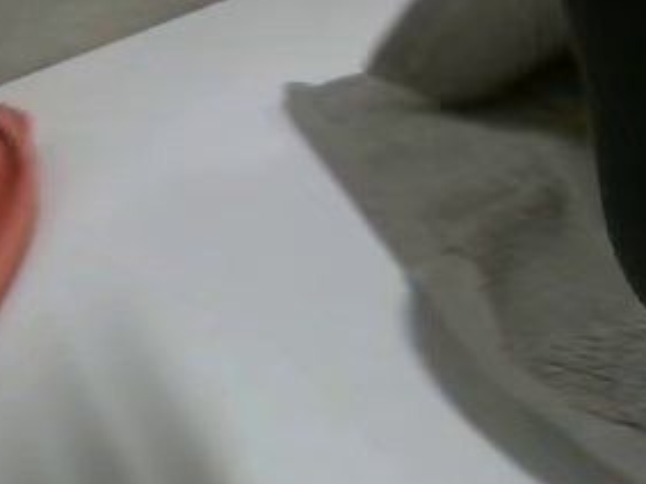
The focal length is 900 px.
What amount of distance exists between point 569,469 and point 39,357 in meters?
0.189

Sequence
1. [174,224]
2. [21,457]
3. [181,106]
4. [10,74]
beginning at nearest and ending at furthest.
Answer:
[21,457], [174,224], [181,106], [10,74]

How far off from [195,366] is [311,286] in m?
0.054

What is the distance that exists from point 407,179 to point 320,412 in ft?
0.435

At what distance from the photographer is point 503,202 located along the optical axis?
0.344 metres

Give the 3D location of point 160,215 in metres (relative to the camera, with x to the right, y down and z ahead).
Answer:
(-0.074, -0.012, 0.401)

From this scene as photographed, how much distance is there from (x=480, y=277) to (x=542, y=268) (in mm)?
21

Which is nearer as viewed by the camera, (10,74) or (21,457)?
(21,457)

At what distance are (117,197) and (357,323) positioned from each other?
0.534ft

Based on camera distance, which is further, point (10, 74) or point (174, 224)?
point (10, 74)

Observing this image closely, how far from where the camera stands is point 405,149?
0.402 m

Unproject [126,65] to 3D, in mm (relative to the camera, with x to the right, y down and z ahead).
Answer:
(-138, -125, 614)

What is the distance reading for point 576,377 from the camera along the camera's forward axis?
257 mm

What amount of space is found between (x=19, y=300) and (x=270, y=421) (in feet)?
0.454

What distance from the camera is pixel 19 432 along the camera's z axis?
296 millimetres

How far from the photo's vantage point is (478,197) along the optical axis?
353mm

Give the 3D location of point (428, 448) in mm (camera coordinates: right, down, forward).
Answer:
(29, 57, 259)

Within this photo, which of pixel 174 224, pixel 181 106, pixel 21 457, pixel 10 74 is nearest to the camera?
pixel 21 457

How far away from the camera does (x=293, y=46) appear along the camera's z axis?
560 mm

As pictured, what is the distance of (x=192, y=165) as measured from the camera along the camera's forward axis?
17.19 inches

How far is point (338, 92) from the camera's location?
0.466 meters

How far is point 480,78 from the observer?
405mm

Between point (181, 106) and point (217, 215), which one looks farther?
point (181, 106)
